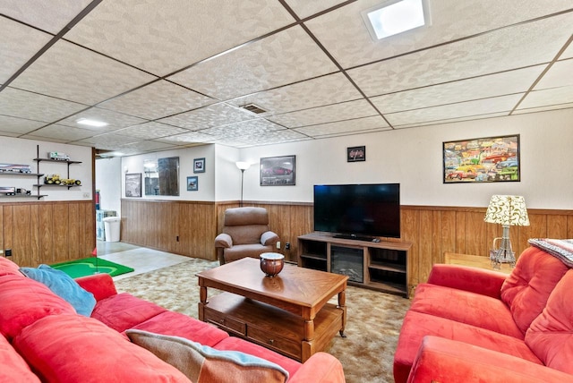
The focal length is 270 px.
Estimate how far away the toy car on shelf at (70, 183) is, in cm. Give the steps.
Endpoints: (59, 182), (81, 182)
Real size ≈ 39.6 cm
Size in pixels = 81 - 59 = 22 px
Depth = focal length × real size / size in pixels = 270 × 39.6 / 22 = 486.0 cm
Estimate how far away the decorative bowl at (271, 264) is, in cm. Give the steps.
Endpoints: (271, 252), (271, 277)
Real size ≈ 23.0 cm
Size in pixels = 277 - 252 = 25 px
Depth = focal length × real size / size in pixels = 270 × 23.0 / 25 = 248.4 cm
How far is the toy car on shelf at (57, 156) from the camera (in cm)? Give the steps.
Endpoints: (47, 154), (69, 158)
Real size ≈ 39.3 cm
Size in pixels = √((69 - 47)² + (158 - 154)²) = 22 px
Depth = focal length × real size / size in pixels = 270 × 39.3 / 22 = 482.3 cm
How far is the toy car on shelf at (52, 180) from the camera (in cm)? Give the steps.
Endpoints: (43, 179), (61, 180)
Real size ≈ 29.8 cm
Size in pixels = √((61 - 43)² + (180 - 179)²) = 18 px
Depth = focal length × real size / size in pixels = 270 × 29.8 / 18 = 447.0 cm
